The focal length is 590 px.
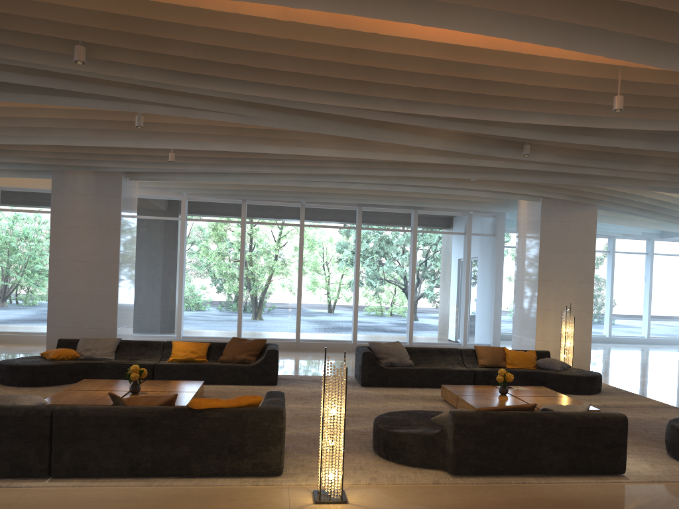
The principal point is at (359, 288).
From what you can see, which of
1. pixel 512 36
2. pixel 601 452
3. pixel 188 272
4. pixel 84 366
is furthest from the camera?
pixel 188 272

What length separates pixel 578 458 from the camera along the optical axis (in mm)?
5326

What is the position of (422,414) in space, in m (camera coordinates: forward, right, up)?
(6.22, 0.66, -1.33)

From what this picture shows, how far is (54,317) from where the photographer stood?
36.0 ft

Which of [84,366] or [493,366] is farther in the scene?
[493,366]

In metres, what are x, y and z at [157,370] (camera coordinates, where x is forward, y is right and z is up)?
(8.98, -3.09, -1.25)

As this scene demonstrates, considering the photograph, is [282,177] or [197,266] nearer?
[282,177]

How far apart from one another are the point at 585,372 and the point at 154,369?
274 inches

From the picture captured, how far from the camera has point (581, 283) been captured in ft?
40.6

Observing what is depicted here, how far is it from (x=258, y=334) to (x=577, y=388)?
757 cm

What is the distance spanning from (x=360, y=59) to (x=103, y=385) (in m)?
5.22

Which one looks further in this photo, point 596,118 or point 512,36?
point 596,118

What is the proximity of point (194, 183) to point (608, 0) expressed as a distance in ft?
34.9

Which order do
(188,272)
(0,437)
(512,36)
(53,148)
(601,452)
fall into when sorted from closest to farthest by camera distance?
(512,36) < (0,437) < (601,452) < (53,148) < (188,272)

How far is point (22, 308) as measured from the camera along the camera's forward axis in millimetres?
13395

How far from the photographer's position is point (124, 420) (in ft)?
15.8

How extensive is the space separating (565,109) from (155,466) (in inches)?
210

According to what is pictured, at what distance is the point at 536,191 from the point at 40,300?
36.5ft

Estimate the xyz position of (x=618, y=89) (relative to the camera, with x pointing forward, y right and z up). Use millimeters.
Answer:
(5798, 2548, 1959)

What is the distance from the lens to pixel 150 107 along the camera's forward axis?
21.6 feet

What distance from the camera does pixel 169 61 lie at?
537 centimetres

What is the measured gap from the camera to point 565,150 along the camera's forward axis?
8.19 m

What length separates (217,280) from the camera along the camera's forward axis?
13972 mm
